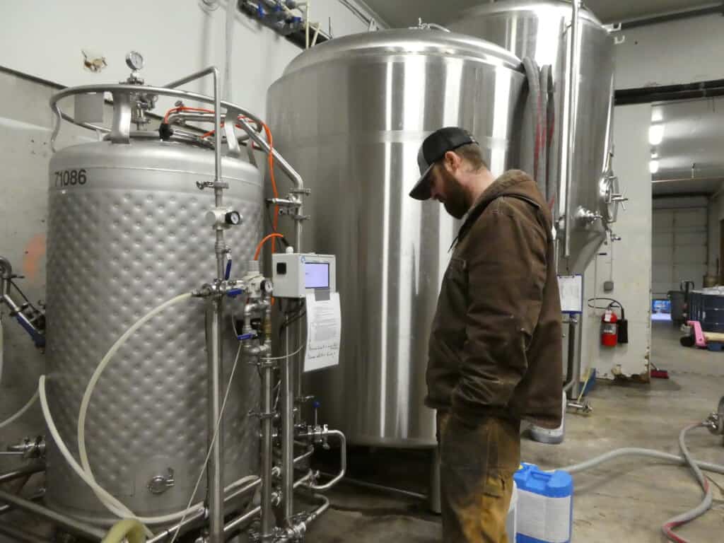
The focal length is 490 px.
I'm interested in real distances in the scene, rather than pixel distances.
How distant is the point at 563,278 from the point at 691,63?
2.72m

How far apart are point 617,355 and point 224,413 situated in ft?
13.7

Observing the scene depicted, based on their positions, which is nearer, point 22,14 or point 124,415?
point 124,415

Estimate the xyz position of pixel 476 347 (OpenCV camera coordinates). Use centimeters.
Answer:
(26, 17, 112)

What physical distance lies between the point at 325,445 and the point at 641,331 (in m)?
3.76

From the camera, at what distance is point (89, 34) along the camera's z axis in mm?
1810

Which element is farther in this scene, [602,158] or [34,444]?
[602,158]

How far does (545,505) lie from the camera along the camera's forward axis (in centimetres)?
164

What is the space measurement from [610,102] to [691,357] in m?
4.52

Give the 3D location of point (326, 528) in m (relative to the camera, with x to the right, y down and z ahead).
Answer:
(-0.13, 0.95, 1.81)

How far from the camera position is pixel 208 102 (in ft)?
4.14

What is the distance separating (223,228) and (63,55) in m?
1.12

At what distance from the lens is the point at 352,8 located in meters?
3.53

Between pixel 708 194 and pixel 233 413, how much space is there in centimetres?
1293

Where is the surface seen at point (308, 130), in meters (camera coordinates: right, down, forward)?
(-0.21, -0.55, 1.92)

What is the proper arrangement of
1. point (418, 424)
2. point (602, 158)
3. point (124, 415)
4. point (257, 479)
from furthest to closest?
point (602, 158) > point (418, 424) > point (257, 479) > point (124, 415)

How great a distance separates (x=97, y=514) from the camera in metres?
1.22

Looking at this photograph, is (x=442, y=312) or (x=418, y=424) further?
(x=418, y=424)

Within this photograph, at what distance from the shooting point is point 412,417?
1797mm

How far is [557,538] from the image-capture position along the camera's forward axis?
164cm

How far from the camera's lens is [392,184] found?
179cm

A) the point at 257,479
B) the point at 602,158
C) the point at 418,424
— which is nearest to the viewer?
the point at 257,479

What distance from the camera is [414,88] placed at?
1773 mm
